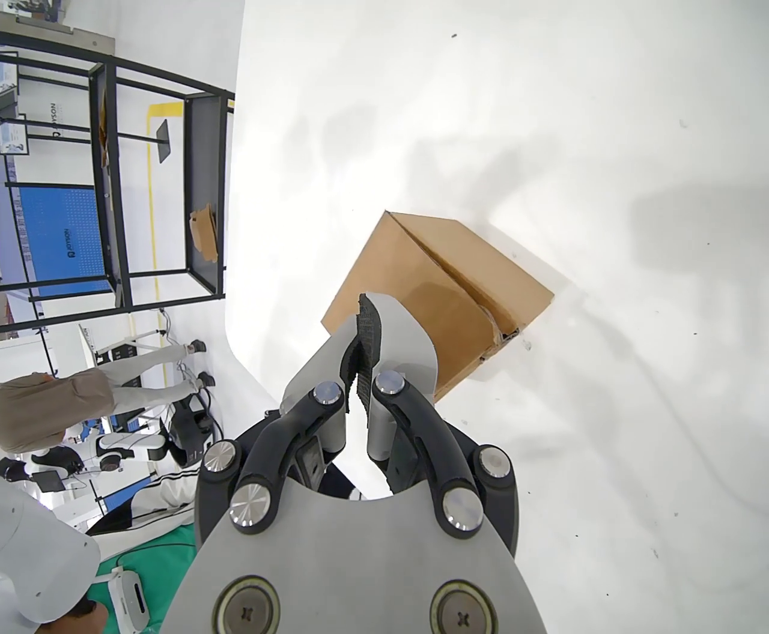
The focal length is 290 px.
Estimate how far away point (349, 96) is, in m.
0.23
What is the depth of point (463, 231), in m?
0.18
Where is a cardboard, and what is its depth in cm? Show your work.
Position in the image: (201, 221)
Edge pixels: (199, 210), (209, 261)
Size in the image = √((209 - 199)² + (261 - 210)²) = 52 px
True size ≈ 19.0 cm
Distance from the camera = focal length × true size / size in the image = 290 × 19.0 / 52 = 106.0 cm
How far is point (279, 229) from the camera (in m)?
0.33
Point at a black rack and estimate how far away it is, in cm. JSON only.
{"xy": [206, 108], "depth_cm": 96.9}
